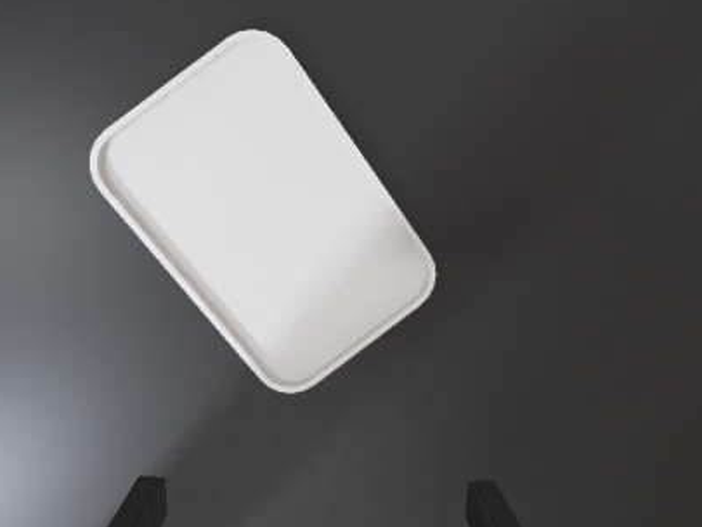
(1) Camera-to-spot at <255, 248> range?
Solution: 396mm.
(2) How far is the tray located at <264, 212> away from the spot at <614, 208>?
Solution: 288mm.
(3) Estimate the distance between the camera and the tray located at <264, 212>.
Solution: 392mm.
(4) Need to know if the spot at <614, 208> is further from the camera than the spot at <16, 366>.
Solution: Yes.
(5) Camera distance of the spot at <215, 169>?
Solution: 378mm.
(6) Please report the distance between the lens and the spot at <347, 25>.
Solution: 378mm.
